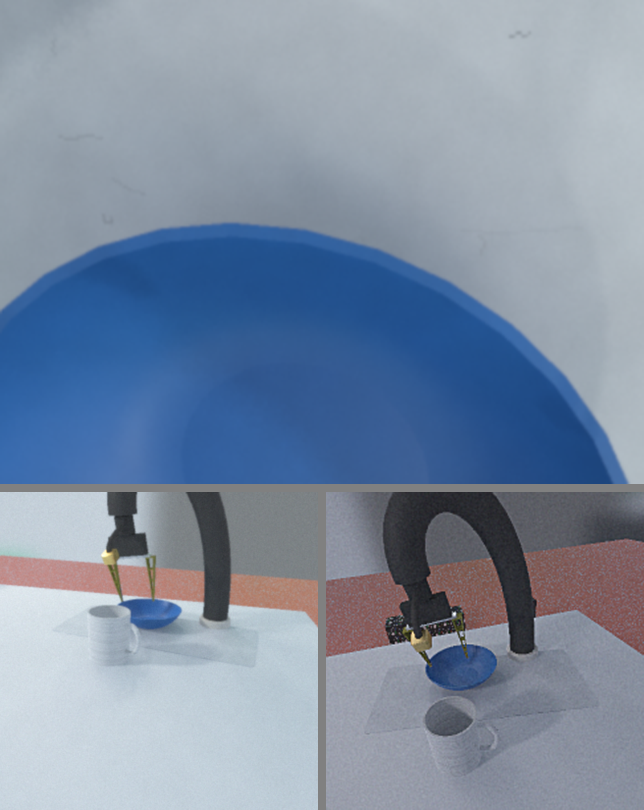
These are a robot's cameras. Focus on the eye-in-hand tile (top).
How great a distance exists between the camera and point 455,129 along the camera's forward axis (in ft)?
0.591

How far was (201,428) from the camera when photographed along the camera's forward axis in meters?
0.215

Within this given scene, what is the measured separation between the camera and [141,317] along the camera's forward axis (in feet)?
0.626

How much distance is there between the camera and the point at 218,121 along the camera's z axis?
0.631 ft

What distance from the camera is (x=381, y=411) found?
20.1 cm

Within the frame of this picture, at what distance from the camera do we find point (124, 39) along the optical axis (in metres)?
0.191

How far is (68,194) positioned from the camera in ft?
0.679

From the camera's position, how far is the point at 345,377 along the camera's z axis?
7.90 inches

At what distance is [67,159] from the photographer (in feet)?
0.670
